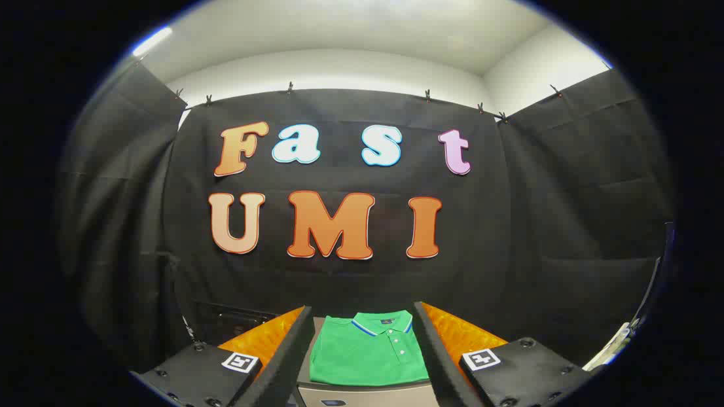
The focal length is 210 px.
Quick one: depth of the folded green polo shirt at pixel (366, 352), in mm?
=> about 355 mm
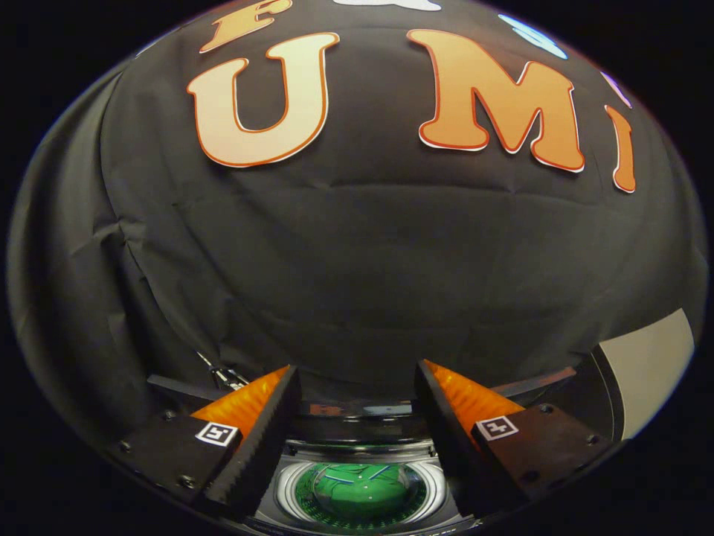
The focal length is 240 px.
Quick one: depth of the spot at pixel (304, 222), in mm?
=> about 429 mm
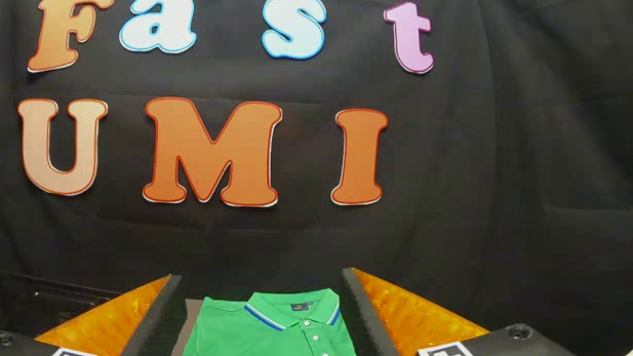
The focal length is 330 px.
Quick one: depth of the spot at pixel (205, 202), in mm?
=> about 844 mm
